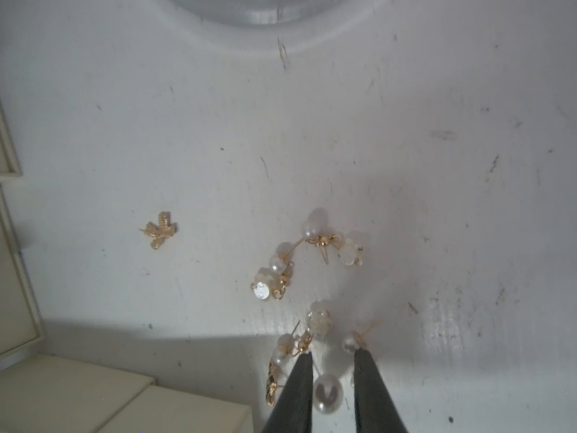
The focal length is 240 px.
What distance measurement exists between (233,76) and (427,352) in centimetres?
13.1

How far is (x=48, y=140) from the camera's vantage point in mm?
129

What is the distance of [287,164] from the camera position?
0.331 ft

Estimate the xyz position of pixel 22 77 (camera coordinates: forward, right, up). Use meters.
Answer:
(0.129, -0.126, 0.062)

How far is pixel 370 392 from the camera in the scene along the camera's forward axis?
0.07m

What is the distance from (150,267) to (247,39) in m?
0.10

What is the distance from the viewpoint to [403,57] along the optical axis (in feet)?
0.28

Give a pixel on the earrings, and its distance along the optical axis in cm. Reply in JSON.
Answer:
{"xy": [279, 265], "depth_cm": 10.2}

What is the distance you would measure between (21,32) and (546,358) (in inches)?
10.24

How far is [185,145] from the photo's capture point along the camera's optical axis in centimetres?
11.2

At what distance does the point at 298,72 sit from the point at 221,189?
0.181 feet

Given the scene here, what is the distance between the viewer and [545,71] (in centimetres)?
7.5

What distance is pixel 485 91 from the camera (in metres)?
0.08

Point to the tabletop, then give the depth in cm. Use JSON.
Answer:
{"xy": [442, 150], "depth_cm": 8.6}

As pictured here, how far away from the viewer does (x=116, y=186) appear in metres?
0.12

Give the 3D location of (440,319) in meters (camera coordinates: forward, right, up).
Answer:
(0.090, 0.060, -0.038)

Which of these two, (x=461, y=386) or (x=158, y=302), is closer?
(x=461, y=386)

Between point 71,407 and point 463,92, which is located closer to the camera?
point 463,92
